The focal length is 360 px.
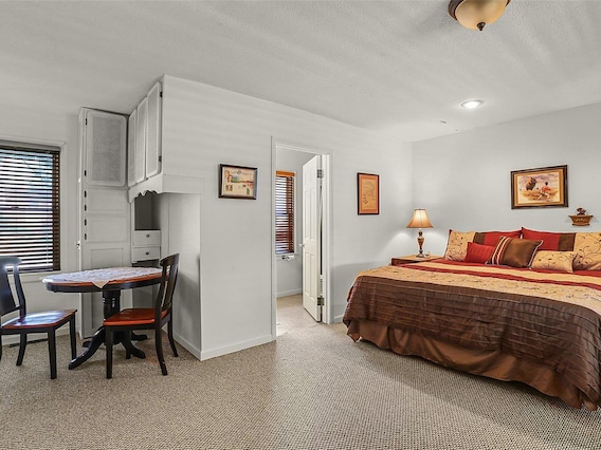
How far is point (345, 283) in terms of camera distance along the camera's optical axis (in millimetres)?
4372

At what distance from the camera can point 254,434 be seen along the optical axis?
79.6 inches

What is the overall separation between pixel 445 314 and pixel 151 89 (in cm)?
311

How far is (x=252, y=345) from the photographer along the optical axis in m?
3.45

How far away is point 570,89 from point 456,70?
1.30 metres

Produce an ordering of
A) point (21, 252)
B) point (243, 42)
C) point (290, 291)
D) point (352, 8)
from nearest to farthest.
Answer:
point (352, 8)
point (243, 42)
point (21, 252)
point (290, 291)

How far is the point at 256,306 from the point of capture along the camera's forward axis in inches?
138

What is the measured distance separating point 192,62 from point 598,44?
2.90 meters

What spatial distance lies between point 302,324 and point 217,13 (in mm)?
3231

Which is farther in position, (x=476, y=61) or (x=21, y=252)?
(x=21, y=252)

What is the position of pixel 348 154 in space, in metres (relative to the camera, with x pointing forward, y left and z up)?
(4.39, -0.59, 0.86)

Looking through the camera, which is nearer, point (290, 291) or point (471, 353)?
point (471, 353)

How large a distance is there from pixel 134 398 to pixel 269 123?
2.61m

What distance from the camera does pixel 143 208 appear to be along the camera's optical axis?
14.1 ft

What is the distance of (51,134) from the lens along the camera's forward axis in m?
3.84

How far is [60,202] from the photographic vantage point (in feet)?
12.9

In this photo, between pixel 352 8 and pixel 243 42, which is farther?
pixel 243 42

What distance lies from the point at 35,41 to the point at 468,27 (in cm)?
277

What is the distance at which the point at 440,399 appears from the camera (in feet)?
7.85

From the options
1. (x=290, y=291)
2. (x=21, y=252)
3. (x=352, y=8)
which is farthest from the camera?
(x=290, y=291)

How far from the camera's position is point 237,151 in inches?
133

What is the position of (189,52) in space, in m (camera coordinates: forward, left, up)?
(2.56, 0.78, 1.23)

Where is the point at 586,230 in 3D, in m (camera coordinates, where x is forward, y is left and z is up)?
(3.76, -3.03, -0.06)
